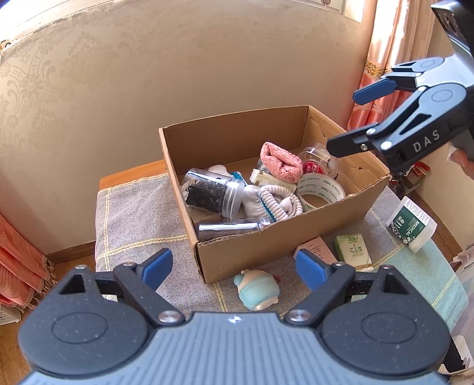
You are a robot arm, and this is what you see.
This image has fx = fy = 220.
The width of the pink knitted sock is 41 mm.
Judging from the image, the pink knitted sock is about 64 mm long.
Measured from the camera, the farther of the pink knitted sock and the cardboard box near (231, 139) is the cardboard box.
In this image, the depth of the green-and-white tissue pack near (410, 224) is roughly 275 mm.
